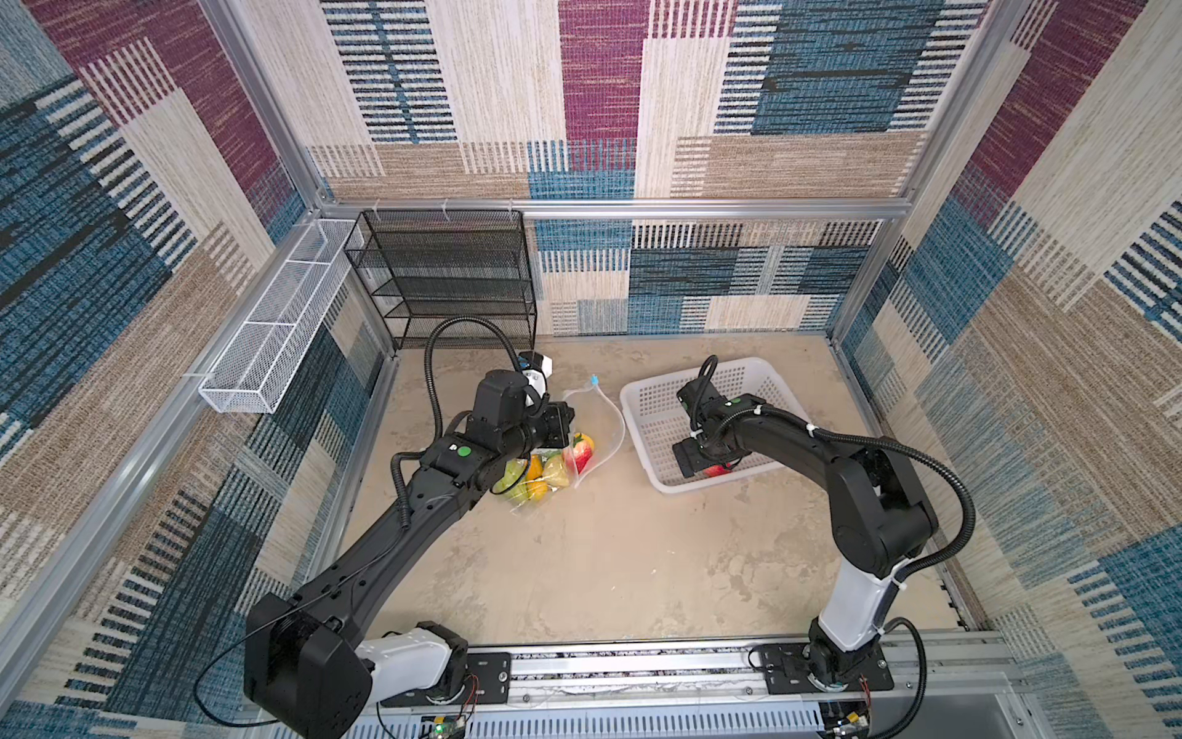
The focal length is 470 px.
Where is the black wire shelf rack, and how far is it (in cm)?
(413, 265), 108.4 cm
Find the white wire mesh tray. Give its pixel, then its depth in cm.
(254, 372), 71.8 cm
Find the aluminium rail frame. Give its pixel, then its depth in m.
(966, 686), 0.739 m
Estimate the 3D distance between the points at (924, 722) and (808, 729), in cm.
17.4
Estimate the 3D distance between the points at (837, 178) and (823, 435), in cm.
63.2
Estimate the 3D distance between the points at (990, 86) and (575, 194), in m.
0.728
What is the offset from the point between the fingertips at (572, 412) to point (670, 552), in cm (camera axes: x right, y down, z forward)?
17.9, 26.9, 9.1
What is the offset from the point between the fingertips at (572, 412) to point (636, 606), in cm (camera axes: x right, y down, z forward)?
11.1, 34.4, 3.6
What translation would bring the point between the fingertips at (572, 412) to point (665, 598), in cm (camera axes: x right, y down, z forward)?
16.2, 33.2, 4.1
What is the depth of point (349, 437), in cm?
107.4
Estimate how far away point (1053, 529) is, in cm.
68.3
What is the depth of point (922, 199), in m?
0.936
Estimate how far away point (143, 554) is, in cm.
58.5
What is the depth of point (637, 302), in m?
1.186
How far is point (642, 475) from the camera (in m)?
0.873
